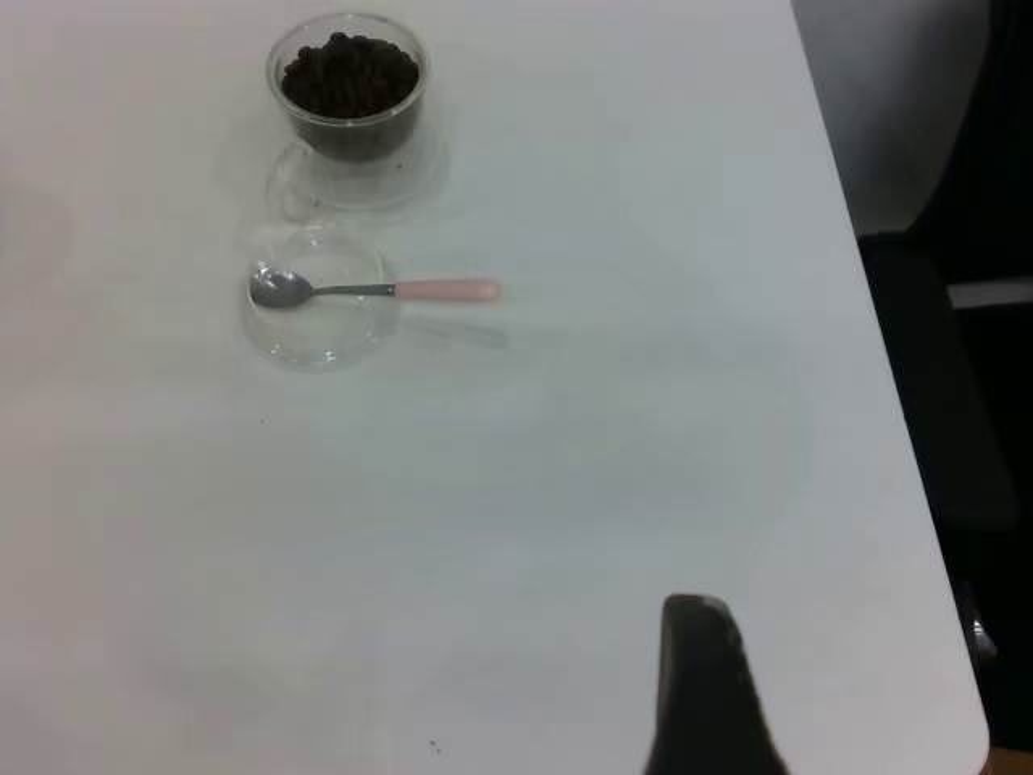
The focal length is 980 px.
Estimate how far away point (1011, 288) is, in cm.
84.3
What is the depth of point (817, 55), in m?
0.985
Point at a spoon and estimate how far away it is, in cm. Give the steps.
Position in the image: (278, 289)
Edge pixels: (249, 288), (499, 288)
Apparent size = 499 - 249 = 250 px
Physical size ≈ 13.7 cm
Distance = focal length × physical size / apparent size = 980 × 13.7 / 250 = 53.7 cm
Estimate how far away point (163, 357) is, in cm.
51.7
